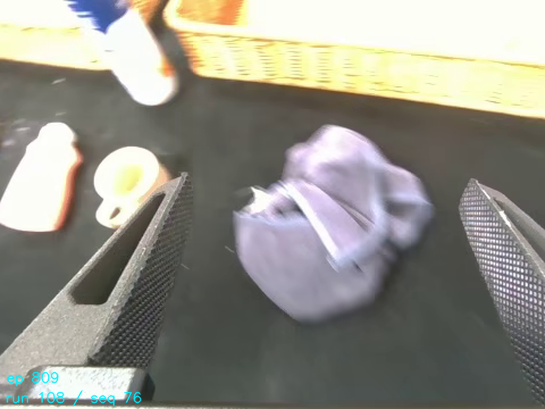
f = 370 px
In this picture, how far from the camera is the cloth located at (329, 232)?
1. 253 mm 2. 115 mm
1.
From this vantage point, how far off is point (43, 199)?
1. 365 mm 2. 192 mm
1.
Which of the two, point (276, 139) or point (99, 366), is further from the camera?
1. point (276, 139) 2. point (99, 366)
1.
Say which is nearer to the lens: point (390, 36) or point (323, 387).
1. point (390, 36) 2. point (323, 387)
2.
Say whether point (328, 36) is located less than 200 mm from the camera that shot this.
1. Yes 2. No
2.
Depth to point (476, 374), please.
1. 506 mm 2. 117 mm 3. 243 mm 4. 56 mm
3.
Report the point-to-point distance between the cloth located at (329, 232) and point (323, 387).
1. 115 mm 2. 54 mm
1.
